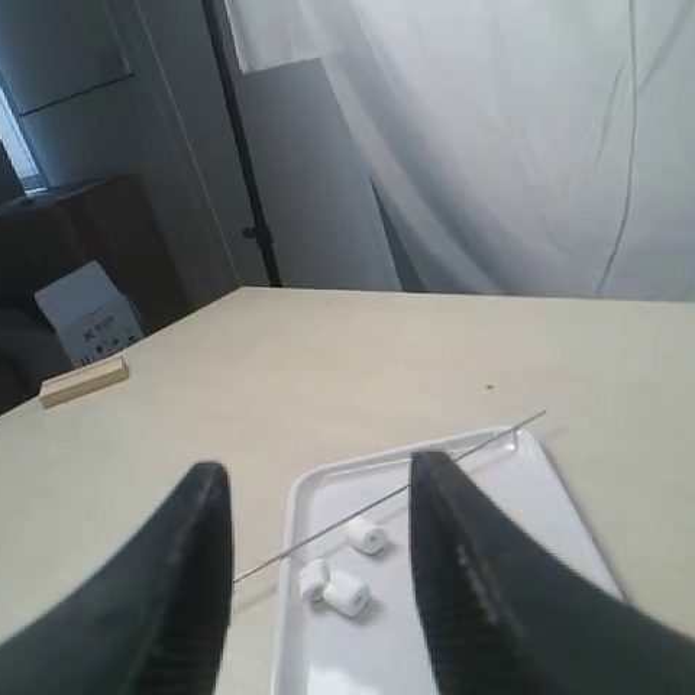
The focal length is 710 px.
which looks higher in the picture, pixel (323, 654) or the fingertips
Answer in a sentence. In the picture, the fingertips appear higher than pixel (323, 654).
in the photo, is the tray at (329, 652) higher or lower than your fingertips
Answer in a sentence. The tray at (329, 652) is lower in the photo.
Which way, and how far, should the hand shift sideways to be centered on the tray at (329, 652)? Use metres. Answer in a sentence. To line the gripper up with the tray at (329, 652), it needs to move 0.011 metres to the right.
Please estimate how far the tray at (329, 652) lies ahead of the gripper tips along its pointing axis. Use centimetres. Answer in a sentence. Counting only the direction the gripper points, the tray at (329, 652) is ahead of the jaw tips by 22.1 centimetres.
